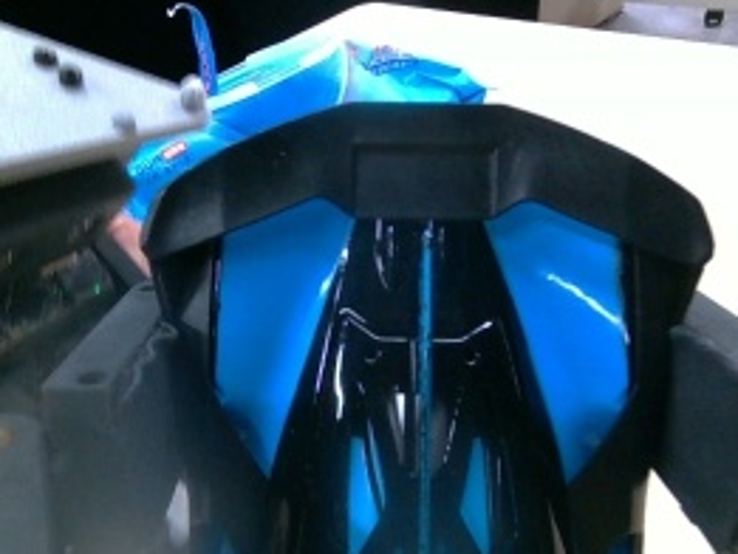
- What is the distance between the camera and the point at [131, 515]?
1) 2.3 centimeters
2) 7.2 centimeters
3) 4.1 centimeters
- 2
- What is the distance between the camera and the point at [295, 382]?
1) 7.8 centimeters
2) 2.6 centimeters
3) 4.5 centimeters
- 1
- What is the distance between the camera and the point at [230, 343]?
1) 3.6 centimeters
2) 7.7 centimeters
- 2
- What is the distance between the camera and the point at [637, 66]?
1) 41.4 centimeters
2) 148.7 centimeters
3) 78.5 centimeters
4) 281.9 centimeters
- 1
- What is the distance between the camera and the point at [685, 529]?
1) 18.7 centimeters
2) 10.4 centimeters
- 1
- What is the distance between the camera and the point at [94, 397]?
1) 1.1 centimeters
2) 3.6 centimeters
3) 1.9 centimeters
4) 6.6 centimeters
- 4
